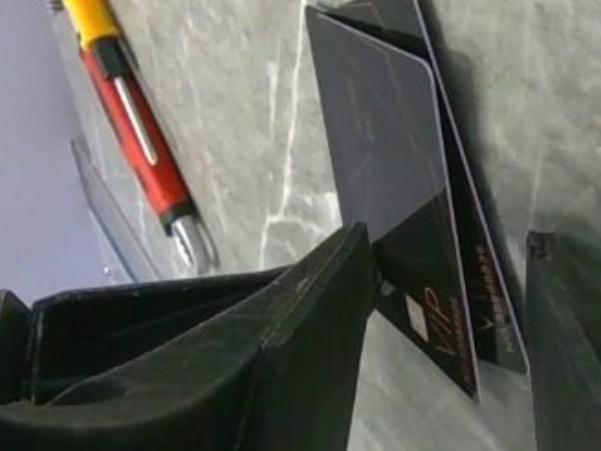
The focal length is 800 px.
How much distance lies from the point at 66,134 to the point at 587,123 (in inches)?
24.59

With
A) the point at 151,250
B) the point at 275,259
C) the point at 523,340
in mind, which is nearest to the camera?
the point at 523,340

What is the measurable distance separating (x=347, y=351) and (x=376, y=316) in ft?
0.39

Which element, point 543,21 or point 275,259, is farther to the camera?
point 275,259

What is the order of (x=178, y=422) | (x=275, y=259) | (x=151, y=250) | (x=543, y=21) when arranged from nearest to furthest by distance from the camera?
1. (x=178, y=422)
2. (x=543, y=21)
3. (x=275, y=259)
4. (x=151, y=250)

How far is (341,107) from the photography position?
198mm

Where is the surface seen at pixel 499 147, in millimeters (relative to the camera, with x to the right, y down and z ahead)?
(38, -15, 148)

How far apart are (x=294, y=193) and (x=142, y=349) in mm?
78

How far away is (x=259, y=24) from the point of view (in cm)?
23.7

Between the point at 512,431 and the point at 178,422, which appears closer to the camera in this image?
the point at 178,422

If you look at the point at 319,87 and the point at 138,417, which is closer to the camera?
the point at 138,417

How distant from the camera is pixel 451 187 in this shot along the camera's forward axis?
0.16 meters

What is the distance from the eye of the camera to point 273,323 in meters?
0.10

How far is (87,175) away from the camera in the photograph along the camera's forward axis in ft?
2.33

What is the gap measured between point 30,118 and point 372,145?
53.7cm

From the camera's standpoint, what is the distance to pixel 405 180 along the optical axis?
180 millimetres

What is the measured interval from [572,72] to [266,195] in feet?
0.59

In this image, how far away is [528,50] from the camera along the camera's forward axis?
128 mm

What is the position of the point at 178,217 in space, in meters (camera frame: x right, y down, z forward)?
(-0.056, -0.005, 0.403)

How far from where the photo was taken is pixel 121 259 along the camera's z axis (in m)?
0.69

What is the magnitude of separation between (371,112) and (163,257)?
0.38 metres

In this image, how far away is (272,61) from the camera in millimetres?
238

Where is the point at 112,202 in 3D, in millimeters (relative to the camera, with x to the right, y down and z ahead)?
(-137, -19, 647)
